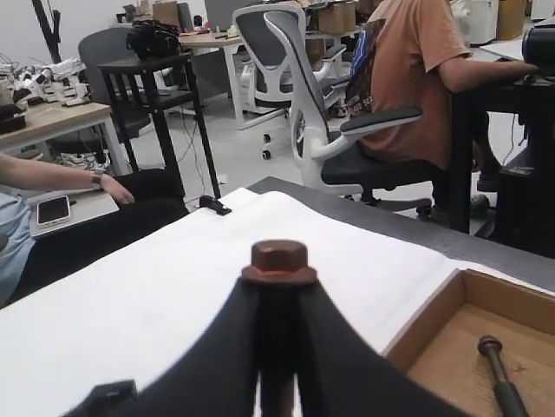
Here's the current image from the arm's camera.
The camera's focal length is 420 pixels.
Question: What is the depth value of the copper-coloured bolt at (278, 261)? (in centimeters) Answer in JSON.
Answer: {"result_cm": 11}

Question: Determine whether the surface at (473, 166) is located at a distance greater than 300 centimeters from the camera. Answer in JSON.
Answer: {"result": false}

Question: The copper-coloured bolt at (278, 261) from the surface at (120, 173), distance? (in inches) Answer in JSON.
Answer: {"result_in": 72}

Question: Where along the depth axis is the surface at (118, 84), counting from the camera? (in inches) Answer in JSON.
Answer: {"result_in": 83}

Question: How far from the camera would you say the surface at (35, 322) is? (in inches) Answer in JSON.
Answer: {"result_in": 21}

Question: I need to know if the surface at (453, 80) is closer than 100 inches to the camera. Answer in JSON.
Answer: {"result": true}

